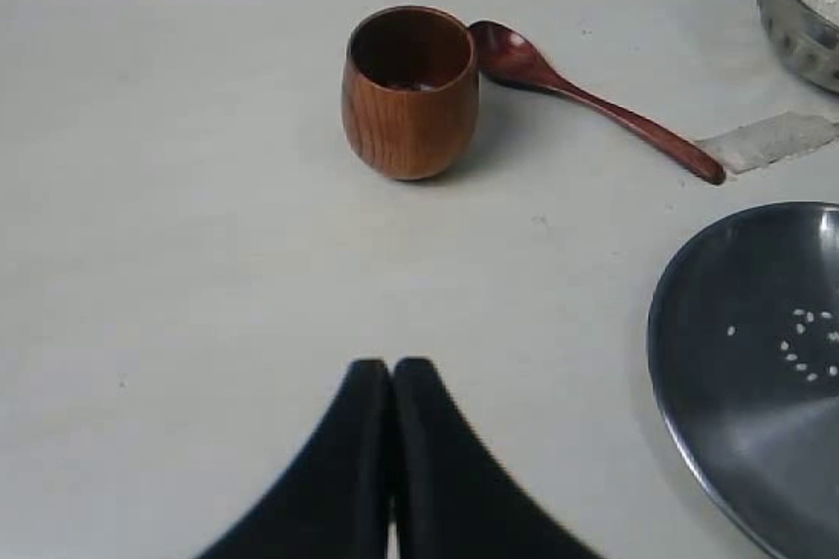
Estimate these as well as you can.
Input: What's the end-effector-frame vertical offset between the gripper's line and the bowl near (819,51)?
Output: Up by 0.007 m
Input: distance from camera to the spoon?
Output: 0.472 m
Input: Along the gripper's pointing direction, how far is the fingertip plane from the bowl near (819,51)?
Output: 0.350 m
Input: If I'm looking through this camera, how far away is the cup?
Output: 0.364 m
